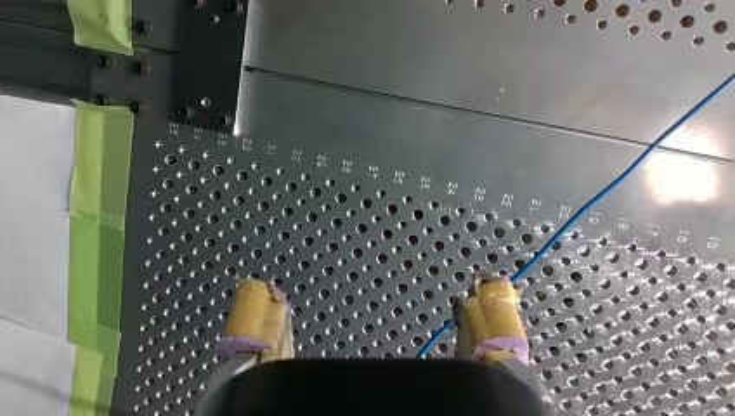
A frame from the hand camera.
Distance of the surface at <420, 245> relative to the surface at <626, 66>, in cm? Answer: 18.3 centimetres.
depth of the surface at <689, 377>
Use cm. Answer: 37.9 centimetres.
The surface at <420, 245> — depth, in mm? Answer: 393 millimetres.
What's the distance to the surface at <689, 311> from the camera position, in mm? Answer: 369 millimetres.
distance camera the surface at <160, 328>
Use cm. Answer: 44.9 centimetres.
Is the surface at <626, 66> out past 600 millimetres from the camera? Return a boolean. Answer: False
